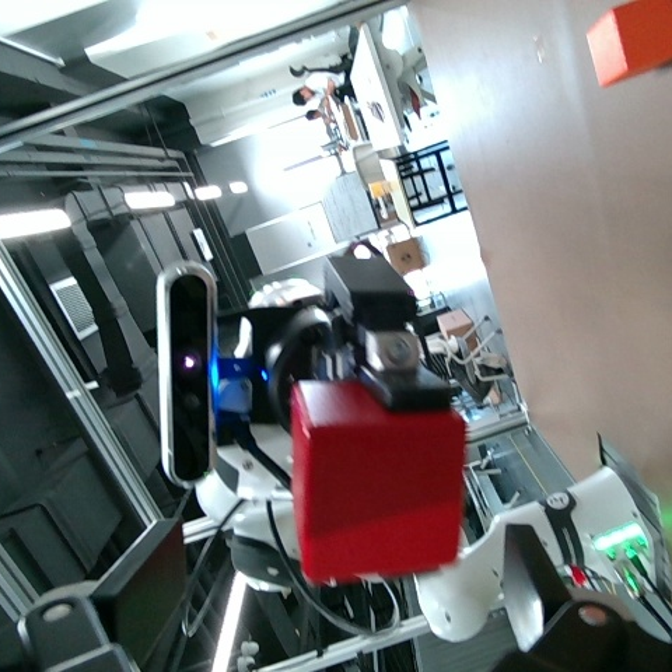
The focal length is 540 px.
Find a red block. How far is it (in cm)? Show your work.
Location: (377, 475)
Edges: (377, 402), (380, 574)
Apparent span = sqrt((380 - 377)**2 + (574 - 402)**2) = 172 px
Physical span ~ 4.9 cm
Distance from the camera = focal length * physical span / apparent span = 540 * 4.9 / 172 = 15.4 cm
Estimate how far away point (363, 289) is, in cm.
19.7
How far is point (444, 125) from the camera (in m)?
1.32
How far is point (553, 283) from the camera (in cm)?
92.6
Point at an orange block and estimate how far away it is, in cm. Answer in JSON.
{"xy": [636, 38], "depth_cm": 41.2}
